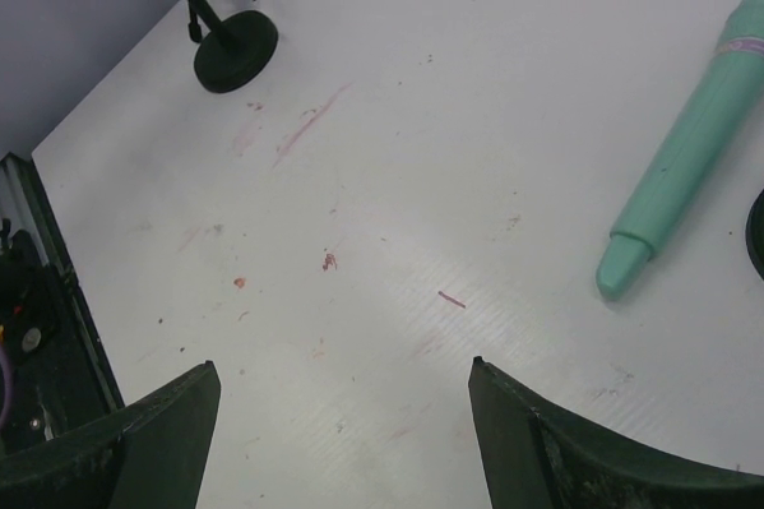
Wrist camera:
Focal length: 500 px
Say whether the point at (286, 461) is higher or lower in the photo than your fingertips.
lower
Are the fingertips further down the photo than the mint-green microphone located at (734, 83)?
yes
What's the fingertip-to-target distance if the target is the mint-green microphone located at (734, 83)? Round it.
12in
